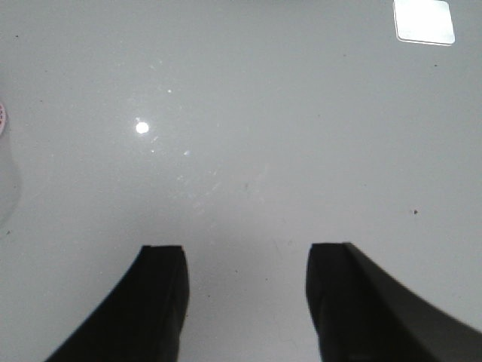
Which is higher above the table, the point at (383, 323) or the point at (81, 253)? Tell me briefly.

The one that's higher is the point at (383, 323).

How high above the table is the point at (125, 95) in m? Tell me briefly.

Measured up from the table, the point at (125, 95) is at 0.000 m.

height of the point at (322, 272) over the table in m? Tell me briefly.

Measured up from the table, the point at (322, 272) is at 0.209 m.

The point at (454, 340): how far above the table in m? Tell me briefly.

Measured up from the table, the point at (454, 340) is at 0.236 m.

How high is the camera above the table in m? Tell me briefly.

The lens's height over the table is 0.308 m.

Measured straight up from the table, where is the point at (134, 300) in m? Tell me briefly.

Relative to the table, the height of the point at (134, 300) is 0.215 m.

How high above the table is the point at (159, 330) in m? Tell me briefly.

Relative to the table, the height of the point at (159, 330) is 0.221 m.

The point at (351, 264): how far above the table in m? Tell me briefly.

Measured up from the table, the point at (351, 264) is at 0.210 m.

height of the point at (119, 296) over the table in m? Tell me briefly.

The point at (119, 296) is 0.215 m above the table.

